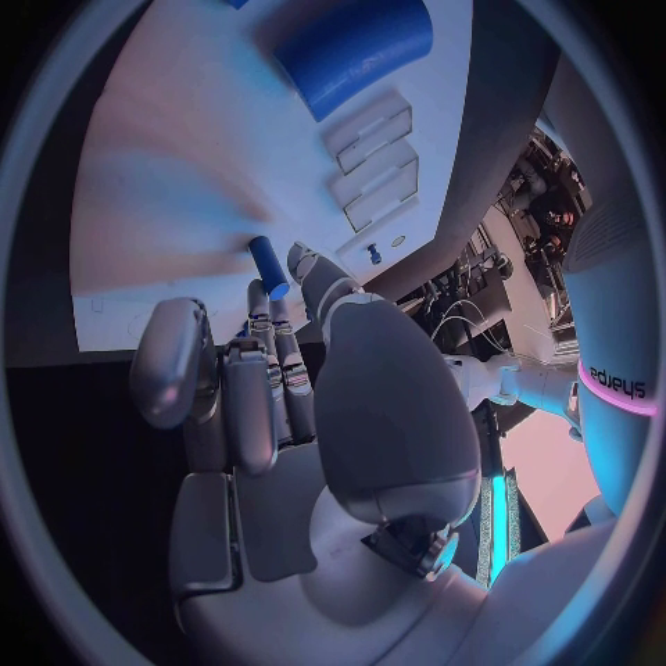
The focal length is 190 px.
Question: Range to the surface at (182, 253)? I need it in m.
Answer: Depth: 0.112 metres.

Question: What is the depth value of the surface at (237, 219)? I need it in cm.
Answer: About 11.8 centimetres.

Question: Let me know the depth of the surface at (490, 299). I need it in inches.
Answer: 46.0 inches.

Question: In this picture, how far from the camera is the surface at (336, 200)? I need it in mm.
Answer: I'd say 146 millimetres.

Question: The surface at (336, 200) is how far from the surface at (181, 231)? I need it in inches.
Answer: Roughly 4.9 inches.

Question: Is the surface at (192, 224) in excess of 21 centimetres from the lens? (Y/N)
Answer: N

